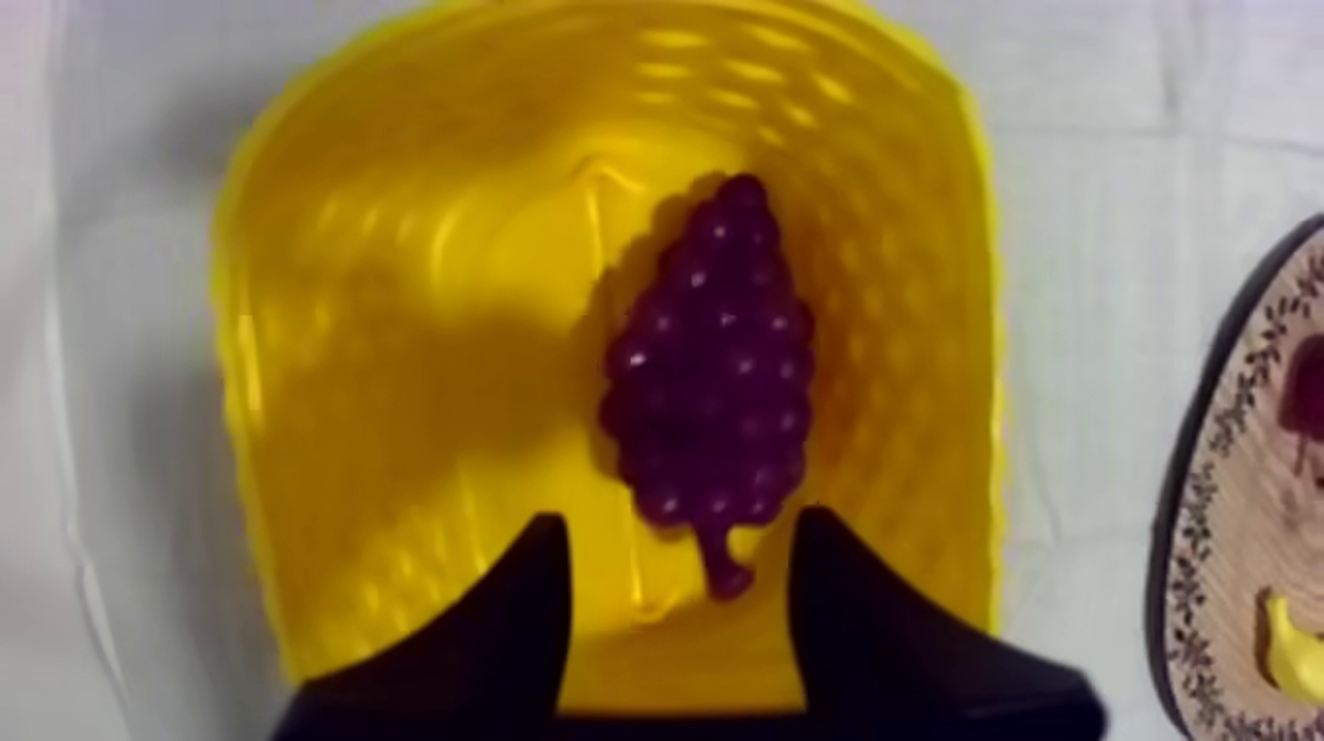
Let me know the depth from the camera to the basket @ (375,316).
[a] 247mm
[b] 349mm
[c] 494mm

[a]

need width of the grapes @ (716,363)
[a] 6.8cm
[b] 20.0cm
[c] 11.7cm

[a]

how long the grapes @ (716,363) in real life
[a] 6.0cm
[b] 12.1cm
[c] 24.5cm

[b]

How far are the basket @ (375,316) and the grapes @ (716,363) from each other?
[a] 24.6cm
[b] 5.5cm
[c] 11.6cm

[c]

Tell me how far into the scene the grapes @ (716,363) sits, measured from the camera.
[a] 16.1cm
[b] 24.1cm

[b]

